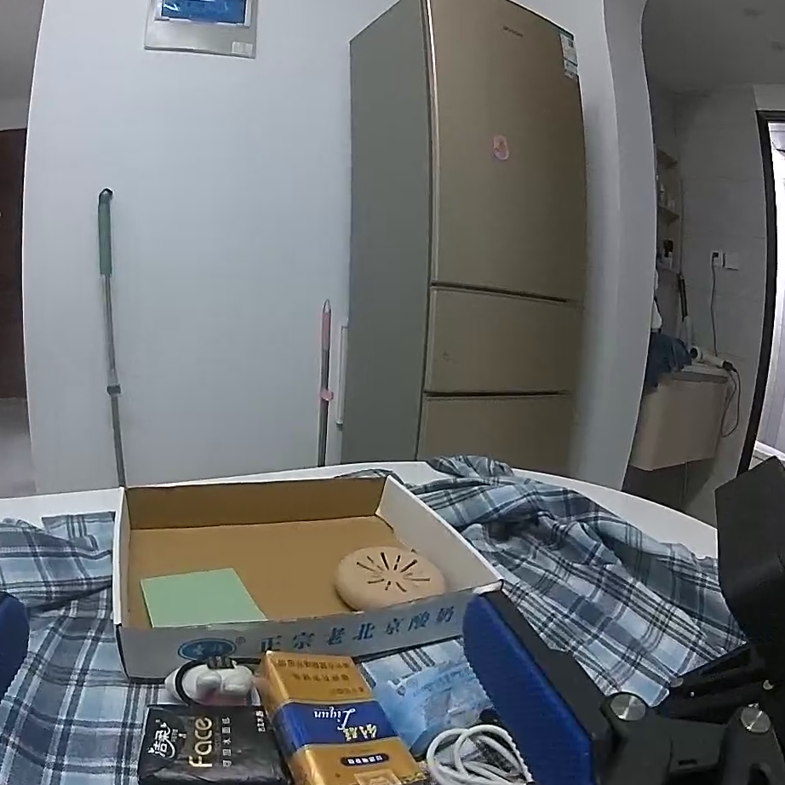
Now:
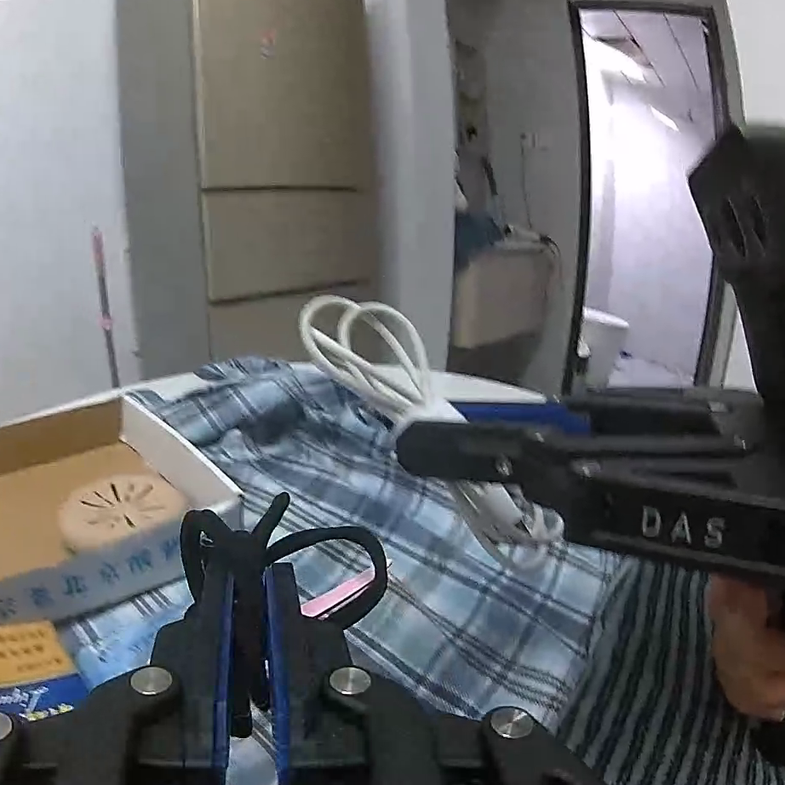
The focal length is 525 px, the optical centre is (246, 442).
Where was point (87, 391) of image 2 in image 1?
[285, 452]
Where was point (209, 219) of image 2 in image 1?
[435, 312]
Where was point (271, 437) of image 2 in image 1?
[504, 534]
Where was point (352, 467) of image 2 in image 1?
[571, 572]
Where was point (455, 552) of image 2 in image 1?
[646, 653]
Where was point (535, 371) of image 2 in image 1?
[702, 500]
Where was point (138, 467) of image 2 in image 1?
[395, 541]
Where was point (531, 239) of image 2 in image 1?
[715, 365]
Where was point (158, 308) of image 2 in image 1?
[370, 388]
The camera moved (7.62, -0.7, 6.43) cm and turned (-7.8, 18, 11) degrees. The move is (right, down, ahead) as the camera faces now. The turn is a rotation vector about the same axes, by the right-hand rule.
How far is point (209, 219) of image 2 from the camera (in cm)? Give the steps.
Match in image 1: (435, 312)
Lens distortion: too large to triangulate
Depth by eye ≈ 103.7 cm
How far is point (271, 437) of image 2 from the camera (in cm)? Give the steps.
Match in image 1: (504, 534)
Lens distortion: too large to triangulate
Depth by eye ≈ 43.3 cm
